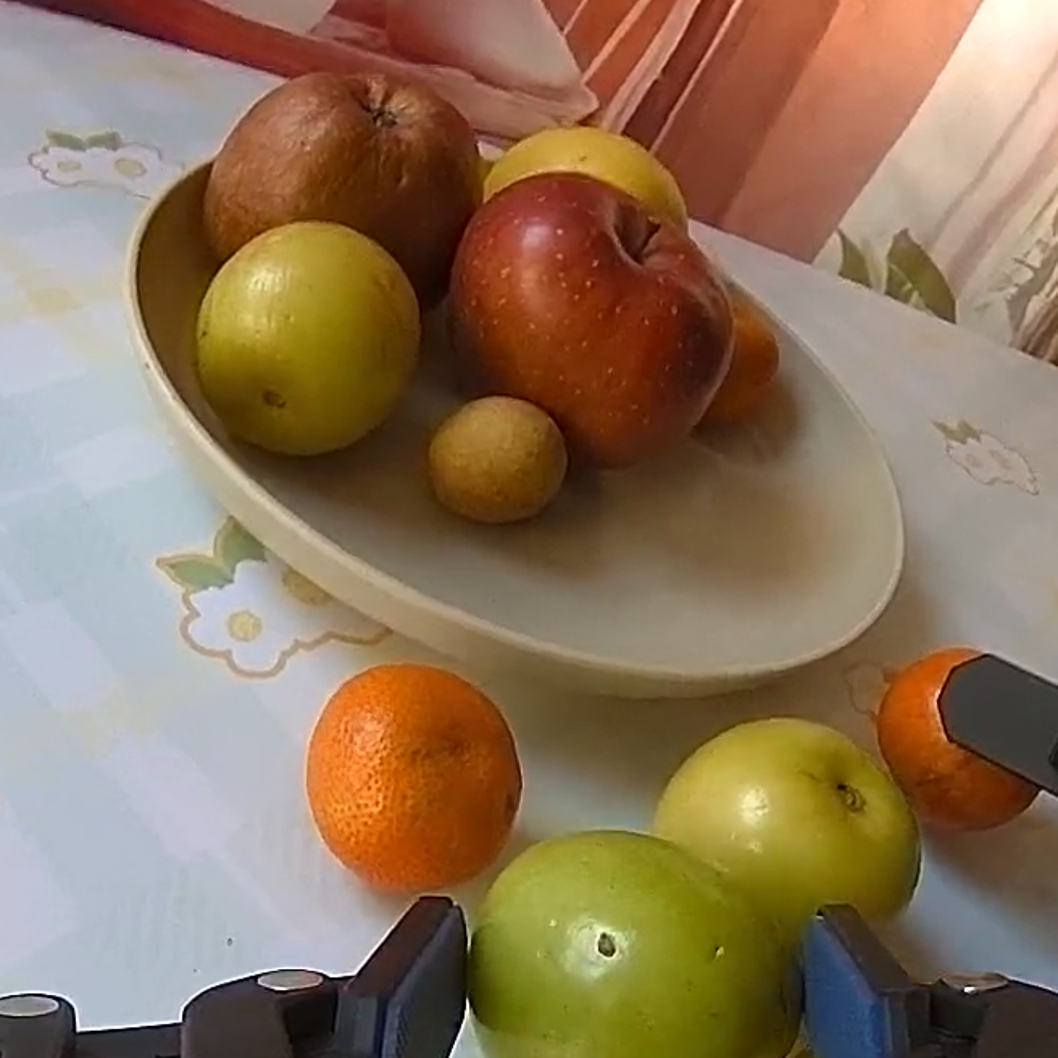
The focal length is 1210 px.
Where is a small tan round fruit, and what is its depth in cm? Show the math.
Pixel: (497, 457)
Opposite edges: (428, 444), (565, 478)
Size in pixels = sqrt((565 - 428)^2 + (478 - 444)^2) = 141 px
Actual size: about 2.9 cm
Distance = focal length * actual size / size in pixels = 1210 * 2.9 / 141 = 24.9 cm
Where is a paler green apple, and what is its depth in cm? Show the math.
Pixel: (789, 816)
Opposite edges: (701, 745), (905, 906)
Size in pixels = sqrt((905 - 701)^2 + (906 - 745)^2) = 260 px
Actual size: about 4.3 cm
Distance = focal length * actual size / size in pixels = 1210 * 4.3 / 260 = 20.0 cm
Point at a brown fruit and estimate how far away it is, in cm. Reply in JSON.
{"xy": [344, 173], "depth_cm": 24.1}
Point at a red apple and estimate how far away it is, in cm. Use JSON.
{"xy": [595, 318], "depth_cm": 24.2}
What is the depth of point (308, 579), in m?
0.231
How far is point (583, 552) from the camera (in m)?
0.268
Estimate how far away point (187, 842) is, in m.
0.182
